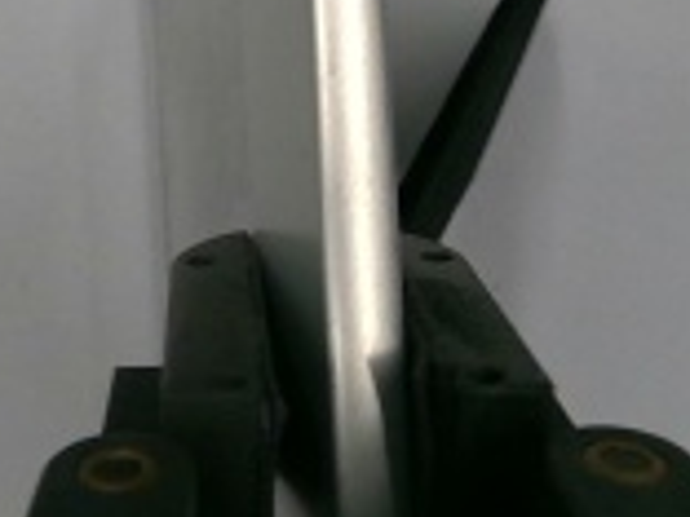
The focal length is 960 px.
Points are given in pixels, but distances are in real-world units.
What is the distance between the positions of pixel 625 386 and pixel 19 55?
6.59 inches

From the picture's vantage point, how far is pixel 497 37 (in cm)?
23.2

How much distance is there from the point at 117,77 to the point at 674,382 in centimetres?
15.5

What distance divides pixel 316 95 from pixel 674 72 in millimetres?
185

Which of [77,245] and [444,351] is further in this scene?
[77,245]

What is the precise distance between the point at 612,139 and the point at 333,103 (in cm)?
17.5

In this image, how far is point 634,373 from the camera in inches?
9.69

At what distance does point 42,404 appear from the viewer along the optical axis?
22.4 cm

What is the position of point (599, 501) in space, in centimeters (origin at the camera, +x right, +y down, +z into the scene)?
(1.7, 1.7, 6.9)

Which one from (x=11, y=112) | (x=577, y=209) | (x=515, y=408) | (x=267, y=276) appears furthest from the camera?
(x=577, y=209)

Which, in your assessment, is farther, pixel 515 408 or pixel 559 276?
pixel 559 276

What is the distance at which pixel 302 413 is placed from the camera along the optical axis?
8.7 cm

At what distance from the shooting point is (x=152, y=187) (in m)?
0.226

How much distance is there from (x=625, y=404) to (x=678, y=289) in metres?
0.031

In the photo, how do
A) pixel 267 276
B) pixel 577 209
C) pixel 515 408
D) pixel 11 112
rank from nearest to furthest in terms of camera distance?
pixel 515 408
pixel 267 276
pixel 11 112
pixel 577 209

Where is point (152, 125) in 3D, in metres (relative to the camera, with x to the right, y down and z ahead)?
(-0.046, -0.032, 0.225)

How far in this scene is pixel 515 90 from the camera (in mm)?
238

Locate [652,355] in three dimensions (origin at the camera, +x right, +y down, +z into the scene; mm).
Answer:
(74, 24, 247)

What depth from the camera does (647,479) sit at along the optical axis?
0.072m

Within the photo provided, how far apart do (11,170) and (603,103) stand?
0.144 metres

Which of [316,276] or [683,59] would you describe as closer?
[316,276]

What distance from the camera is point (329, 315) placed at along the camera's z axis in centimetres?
8.1

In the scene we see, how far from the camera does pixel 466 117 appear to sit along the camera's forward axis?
9.03 inches
